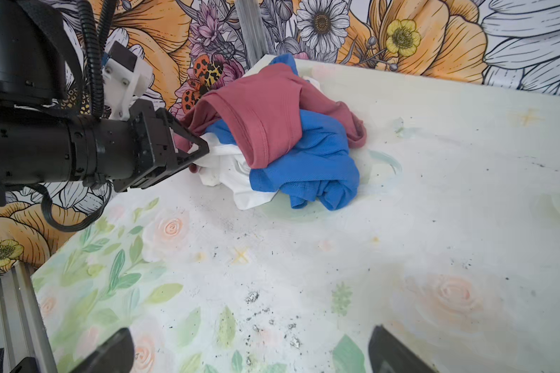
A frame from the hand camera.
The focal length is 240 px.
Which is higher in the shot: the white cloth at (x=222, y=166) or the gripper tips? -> the white cloth at (x=222, y=166)
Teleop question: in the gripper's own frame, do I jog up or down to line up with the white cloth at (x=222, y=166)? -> down
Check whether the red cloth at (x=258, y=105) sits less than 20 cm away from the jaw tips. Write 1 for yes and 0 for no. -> 0
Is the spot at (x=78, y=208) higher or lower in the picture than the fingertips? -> higher
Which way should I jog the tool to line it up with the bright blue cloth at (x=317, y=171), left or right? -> right
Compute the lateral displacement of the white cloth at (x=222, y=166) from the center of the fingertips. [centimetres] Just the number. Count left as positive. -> +3.9
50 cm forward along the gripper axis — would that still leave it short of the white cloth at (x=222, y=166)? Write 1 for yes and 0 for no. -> 0
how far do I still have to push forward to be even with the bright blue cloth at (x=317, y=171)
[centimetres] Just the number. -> 22.8
